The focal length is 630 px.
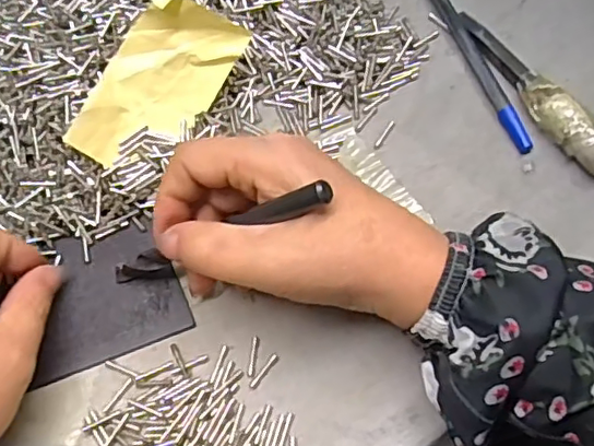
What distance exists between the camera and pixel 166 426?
26.9 cm

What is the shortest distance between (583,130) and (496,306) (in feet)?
0.398

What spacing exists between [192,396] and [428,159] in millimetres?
159

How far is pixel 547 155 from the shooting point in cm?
30.9

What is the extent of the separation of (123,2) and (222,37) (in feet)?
0.215

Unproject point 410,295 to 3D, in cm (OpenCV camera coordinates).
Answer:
(4.1, 2.6, 23.3)

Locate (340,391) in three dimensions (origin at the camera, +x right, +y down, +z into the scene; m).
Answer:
(0.018, 0.071, 0.272)

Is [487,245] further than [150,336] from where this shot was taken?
No

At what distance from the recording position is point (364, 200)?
0.792ft

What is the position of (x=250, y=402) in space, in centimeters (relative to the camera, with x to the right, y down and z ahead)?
(-2.0, 7.6, 27.2)

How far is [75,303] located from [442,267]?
17.0cm

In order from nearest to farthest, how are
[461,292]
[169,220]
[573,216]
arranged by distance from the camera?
[461,292] < [169,220] < [573,216]

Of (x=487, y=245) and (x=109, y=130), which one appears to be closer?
(x=487, y=245)

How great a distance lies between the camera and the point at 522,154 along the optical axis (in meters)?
0.311

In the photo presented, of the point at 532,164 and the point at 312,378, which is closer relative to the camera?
the point at 312,378

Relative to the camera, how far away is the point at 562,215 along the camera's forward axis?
0.296m

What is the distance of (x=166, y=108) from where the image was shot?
0.320 meters

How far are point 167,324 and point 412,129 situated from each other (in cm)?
15.4

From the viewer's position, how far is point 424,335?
240 millimetres

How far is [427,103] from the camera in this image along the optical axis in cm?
32.6

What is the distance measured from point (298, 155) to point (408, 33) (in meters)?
0.138

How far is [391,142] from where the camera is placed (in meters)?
0.318

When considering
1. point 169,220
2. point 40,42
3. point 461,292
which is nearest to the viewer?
point 461,292
